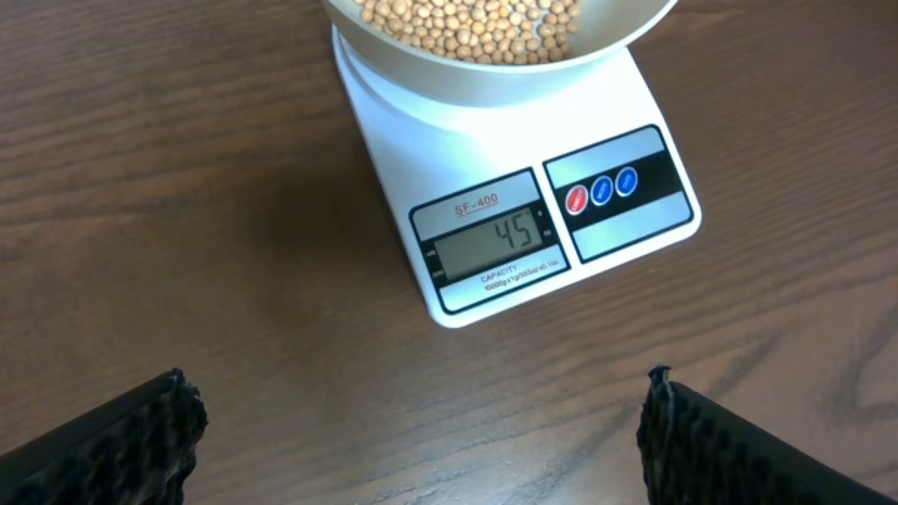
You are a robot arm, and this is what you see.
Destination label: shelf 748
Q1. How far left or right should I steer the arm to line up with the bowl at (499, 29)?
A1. With respect to the gripper tips, the lateral displacement of the bowl at (499, 29) is 3.7cm right.

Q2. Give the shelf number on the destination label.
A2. The shelf number is 748.

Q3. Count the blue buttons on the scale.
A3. There are two blue buttons on the scale.

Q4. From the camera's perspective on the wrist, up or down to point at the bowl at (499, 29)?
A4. To point right at the bowl at (499, 29), the image-frame shift for the gripper is up.

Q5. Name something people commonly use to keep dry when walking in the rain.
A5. People commonly use an umbrella to keep dry in the rain.

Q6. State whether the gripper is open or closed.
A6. The gripper is open.

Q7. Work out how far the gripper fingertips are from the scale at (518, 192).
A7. The scale at (518, 192) sits 16.5cm from the gripper's fingertips.

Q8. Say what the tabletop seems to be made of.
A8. The tabletop seems to be made of wood.

